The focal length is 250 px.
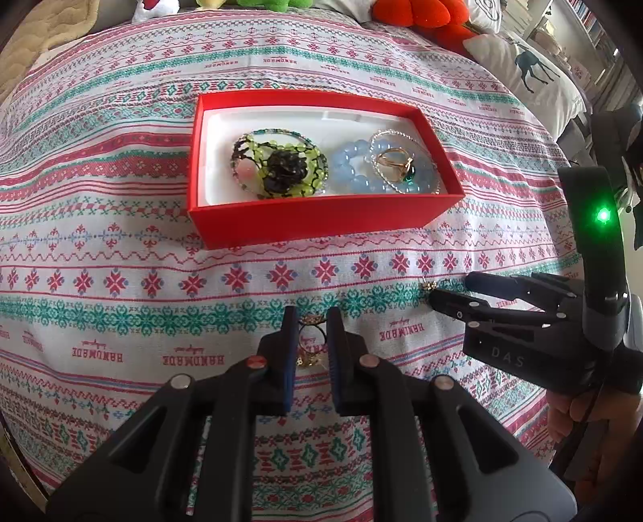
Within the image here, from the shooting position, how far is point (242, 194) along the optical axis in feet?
0.444

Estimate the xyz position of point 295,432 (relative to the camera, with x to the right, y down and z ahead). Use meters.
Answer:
(-0.009, 0.103, 0.116)

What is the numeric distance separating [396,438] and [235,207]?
110mm

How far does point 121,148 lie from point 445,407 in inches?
10.14

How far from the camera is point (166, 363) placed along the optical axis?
4.70 inches

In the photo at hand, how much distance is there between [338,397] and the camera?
0.066 metres

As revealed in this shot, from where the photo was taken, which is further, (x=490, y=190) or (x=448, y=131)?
(x=448, y=131)

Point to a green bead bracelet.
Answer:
(281, 165)

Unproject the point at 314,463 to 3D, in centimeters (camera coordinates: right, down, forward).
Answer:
(0.2, 12.3, 10.6)

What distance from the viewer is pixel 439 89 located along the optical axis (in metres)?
0.292

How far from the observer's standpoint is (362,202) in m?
0.134

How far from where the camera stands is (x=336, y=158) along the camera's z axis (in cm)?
15.5

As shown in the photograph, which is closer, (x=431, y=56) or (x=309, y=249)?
(x=309, y=249)

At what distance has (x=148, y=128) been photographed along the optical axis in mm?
160

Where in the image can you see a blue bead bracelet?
(354, 177)

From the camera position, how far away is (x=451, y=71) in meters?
0.295

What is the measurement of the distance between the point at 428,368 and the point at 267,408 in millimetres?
134

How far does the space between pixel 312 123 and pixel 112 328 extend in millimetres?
196

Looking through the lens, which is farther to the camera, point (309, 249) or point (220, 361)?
point (309, 249)

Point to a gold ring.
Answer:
(312, 341)
